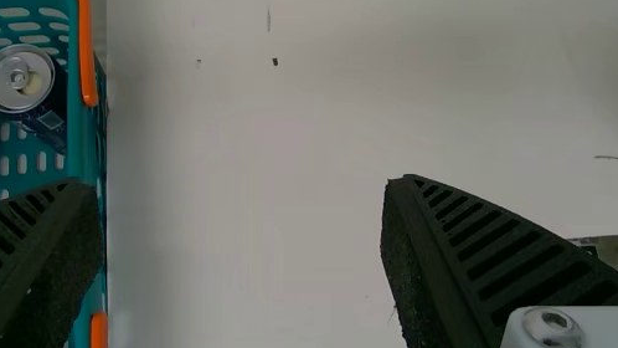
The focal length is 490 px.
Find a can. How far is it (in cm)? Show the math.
Position in the image: (21, 82)
Edges: (15, 122), (56, 64)
Size in pixels = √((56 - 15)² + (122 - 64)²) = 71 px
True size ≈ 5.1 cm
Distance = focal length · true size / size in pixels = 490 · 5.1 / 71 = 35.2 cm
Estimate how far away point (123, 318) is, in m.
0.319
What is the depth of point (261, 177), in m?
0.345
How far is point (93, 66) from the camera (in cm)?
30.1
